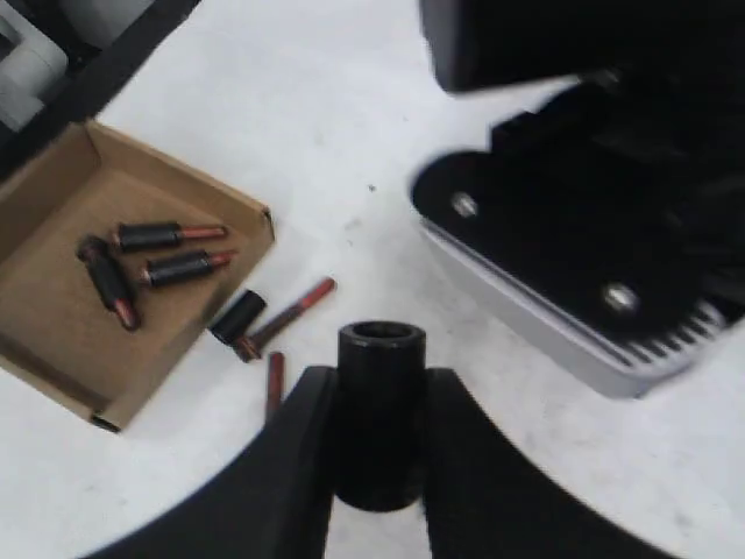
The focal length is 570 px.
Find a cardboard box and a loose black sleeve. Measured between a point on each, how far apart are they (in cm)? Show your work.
Cardboard box: at (70, 220), depth ≈ 39.9 cm
Loose black sleeve: at (238, 316), depth ≈ 35.0 cm
Difference in the image plane ≈ 14.0 cm
Depth difference = 39.9 - 35.0 = 4.9 cm
Straight-line distance = √(difference in the image plane² + depth difference²) = √(14.0² + 4.9²) = 14.8 cm
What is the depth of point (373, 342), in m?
0.107
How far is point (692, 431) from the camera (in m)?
0.329
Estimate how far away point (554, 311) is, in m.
0.122
